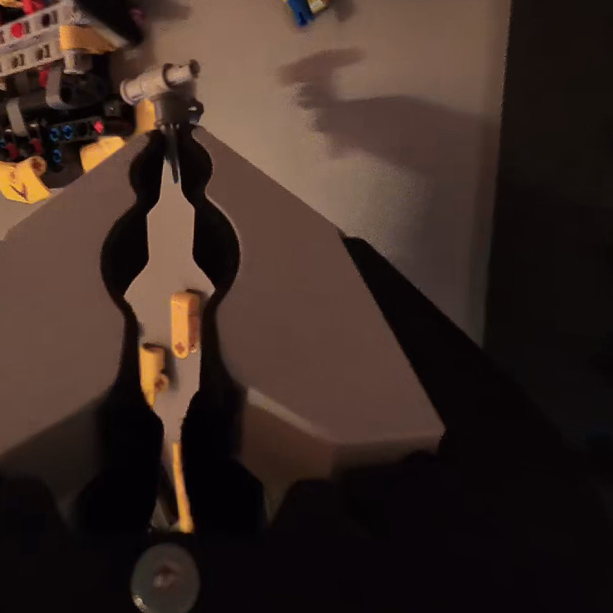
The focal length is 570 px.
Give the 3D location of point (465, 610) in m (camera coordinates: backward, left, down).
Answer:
(-0.059, -0.012, 0.024)

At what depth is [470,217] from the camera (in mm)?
159

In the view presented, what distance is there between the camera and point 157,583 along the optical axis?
56mm

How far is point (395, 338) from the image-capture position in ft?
0.28

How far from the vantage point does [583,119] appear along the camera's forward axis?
0.12 metres

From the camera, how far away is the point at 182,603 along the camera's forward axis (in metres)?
0.06

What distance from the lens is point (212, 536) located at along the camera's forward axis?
0.06 meters

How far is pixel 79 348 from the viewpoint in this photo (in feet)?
0.24

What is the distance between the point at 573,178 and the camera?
0.421 ft

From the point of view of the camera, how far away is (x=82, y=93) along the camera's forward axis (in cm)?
18.2
